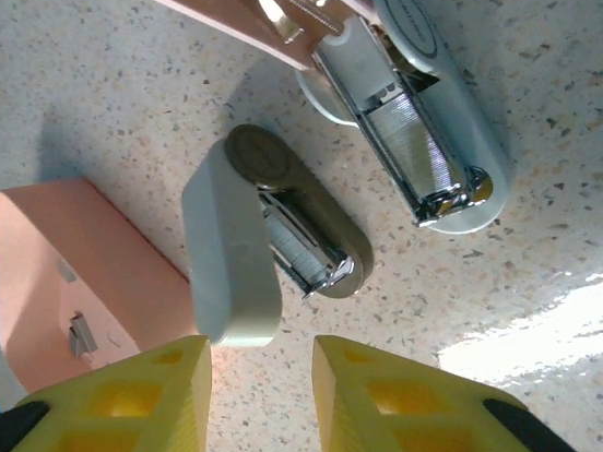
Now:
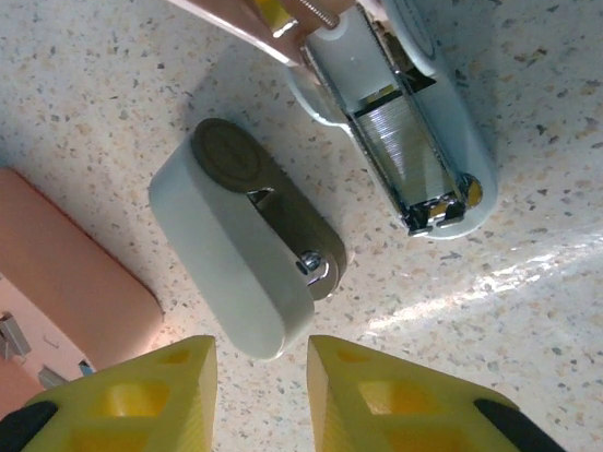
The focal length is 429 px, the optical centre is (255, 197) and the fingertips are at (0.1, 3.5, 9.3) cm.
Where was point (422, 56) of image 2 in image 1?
[418, 54]
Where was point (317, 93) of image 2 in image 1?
[329, 94]
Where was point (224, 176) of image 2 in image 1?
[253, 174]
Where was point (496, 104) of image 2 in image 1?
[505, 100]
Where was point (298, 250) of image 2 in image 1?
[324, 246]
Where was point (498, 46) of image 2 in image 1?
[503, 44]
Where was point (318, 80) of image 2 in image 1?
[329, 82]
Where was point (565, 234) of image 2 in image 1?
[586, 229]
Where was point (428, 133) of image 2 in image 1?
[432, 127]
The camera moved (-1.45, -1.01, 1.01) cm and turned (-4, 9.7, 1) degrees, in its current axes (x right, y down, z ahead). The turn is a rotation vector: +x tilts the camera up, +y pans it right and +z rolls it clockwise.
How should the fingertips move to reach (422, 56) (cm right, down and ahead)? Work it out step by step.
Same point in image 1: (418, 54)
Lens distortion: small
Corrected for the turn = (418, 54) rotated by (4, -9.7, -1) degrees = (340, 25)
Disparity in x = 340 − 422 = -82 px
Pixels from centre = 340 − 255 = 85 px
Depth = (focal length × move right − pixels from centre × move ahead) ÷ disparity = (429 × (-1.45) − 85 × 1.01) ÷ (-82) = (-622.05 − 85.85) ÷ (-82) = -707.9 ÷ (-82) = 8.6 cm
Right of the camera = (x − centre x) × depth ÷ focal length = (422 − 255) × 8.6 ÷ 429 = 3.3 cm
Down from the camera = (y − centre y) × depth ÷ focal length = (56 − 197) × 8.6 ÷ 429 = -2.8 cm
From the fingertips = (right, down, depth) − fingertips = (3.3, -2.8, 8.6) − (0.1, 3.5, 9.3) = (3.2, -6.3, -0.7) cm
Between the fingers? no
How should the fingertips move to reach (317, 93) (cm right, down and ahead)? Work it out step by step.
Same point in image 1: (329, 94)
Lens distortion: small
Corrected for the turn = (329, 94) rotated by (4, -9.7, -1) degrees = (254, 63)
Disparity in x = 254 − 317 = -63 px
Pixels from centre = 254 − 255 = -1 px
Depth = (focal length × move right − pixels from centre × move ahead) ÷ disparity = (429 × (-1.45) − (-1) × 1.01) ÷ (-63) = (-622.05 − (-1.01)) ÷ (-63) = -621.04 ÷ (-63) = 9.9 cm
Right of the camera = (x − centre x) × depth ÷ focal length = (317 − 255) × 9.9 ÷ 429 = 1.4 cm
Down from the camera = (y − centre y) × depth ÷ focal length = (93 − 197) × 9.9 ÷ 429 = -2.4 cm
From the fingertips = (right, down, depth) − fingertips = (1.4, -2.4, 9.9) − (0.1, 3.5, 9.3) = (1.3, -5.9, 0.6) cm
Between the fingers? no
